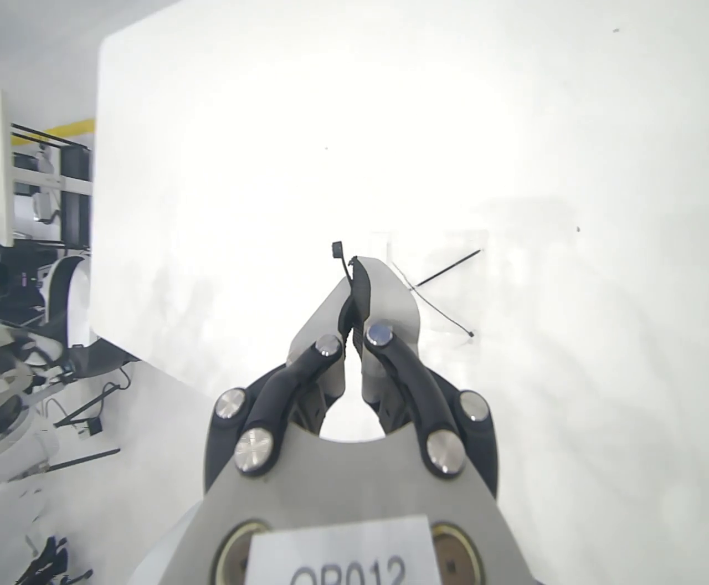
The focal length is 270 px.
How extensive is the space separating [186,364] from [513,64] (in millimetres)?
538

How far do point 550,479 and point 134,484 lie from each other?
123.09 inches

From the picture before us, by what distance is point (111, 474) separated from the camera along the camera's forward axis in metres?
2.17

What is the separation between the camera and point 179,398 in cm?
174.3

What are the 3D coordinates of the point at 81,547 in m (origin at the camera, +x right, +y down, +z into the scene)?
(-2.982, 2.869, 2.558)

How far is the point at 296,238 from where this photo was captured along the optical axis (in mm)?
299

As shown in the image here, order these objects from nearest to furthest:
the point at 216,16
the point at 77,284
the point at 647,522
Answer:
the point at 647,522 < the point at 216,16 < the point at 77,284

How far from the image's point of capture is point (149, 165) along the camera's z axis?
1.351 ft

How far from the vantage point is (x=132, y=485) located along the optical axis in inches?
80.40

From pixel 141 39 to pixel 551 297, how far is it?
69.1 centimetres

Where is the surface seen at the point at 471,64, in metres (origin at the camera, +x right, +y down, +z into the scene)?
(0.095, -0.181, 0.209)

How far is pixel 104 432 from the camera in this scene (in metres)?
2.15

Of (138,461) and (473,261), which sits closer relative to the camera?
(473,261)

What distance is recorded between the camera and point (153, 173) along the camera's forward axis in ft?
1.34

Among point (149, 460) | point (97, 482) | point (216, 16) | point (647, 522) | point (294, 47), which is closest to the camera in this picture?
point (647, 522)

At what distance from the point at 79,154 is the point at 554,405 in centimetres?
277.0

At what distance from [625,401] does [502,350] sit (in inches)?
3.25

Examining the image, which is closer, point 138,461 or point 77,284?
point 77,284

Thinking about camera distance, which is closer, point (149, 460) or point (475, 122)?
point (475, 122)

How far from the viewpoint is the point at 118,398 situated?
2027mm

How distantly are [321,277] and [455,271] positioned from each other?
142 mm

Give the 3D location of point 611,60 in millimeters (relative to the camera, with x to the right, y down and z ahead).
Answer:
(177, -154, 173)

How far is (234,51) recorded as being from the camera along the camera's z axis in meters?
0.32
